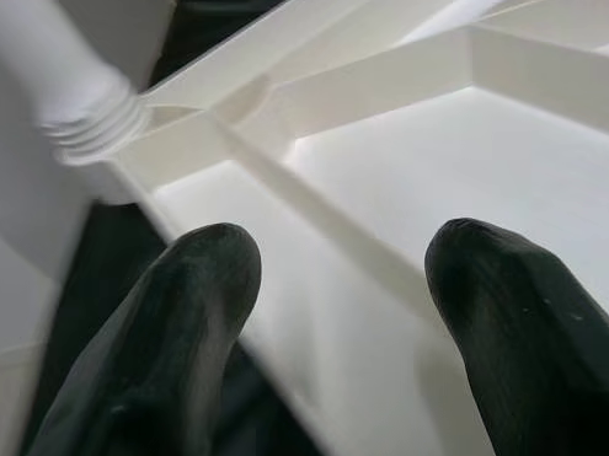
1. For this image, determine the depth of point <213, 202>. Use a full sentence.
The camera sees point <213, 202> at a depth of 22.5cm.
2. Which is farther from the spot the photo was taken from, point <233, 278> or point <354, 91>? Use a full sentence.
Given point <233, 278> and point <354, 91>, the farther one from the lens is point <354, 91>.
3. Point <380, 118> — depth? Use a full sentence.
The distance between the camera and point <380, 118> comes out to 23.7cm.
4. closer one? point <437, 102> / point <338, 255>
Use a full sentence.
From the camera's viewpoint, the closer of point <437, 102> and point <338, 255> is point <338, 255>.
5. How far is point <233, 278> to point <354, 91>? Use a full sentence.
From point <233, 278> to point <354, 91> it is 17.1cm.
